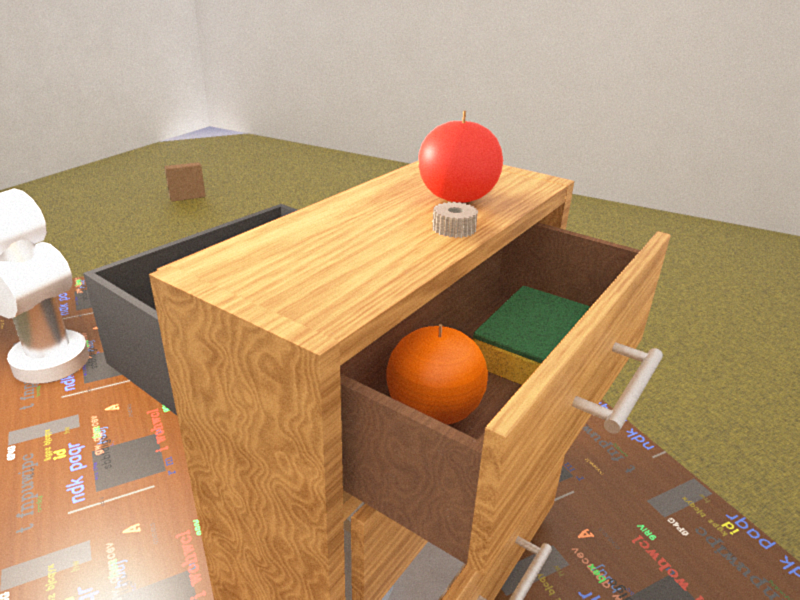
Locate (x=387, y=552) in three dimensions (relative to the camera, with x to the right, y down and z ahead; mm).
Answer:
(-10, 198, 477)

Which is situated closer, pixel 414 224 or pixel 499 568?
pixel 414 224

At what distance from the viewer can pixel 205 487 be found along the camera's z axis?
494 mm

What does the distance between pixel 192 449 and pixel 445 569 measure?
1.124 ft

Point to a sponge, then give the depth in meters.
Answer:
(526, 332), 0.539 meters

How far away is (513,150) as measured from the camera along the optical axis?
170.59 inches

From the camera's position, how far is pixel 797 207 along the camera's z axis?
368.4cm

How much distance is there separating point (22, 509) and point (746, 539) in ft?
2.937

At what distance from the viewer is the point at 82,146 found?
443.9cm

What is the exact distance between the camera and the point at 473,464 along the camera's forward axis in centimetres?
33.8

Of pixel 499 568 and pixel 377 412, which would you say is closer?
pixel 377 412

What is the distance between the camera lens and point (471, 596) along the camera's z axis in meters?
0.561

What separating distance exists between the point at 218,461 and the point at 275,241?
6.80 inches

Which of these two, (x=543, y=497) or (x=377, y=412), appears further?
(x=543, y=497)

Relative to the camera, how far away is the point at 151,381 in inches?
36.27

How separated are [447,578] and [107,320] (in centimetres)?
63.7

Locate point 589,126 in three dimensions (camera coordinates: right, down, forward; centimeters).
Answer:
(125.7, -115.1, 402.6)

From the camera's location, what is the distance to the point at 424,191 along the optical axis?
1.859ft
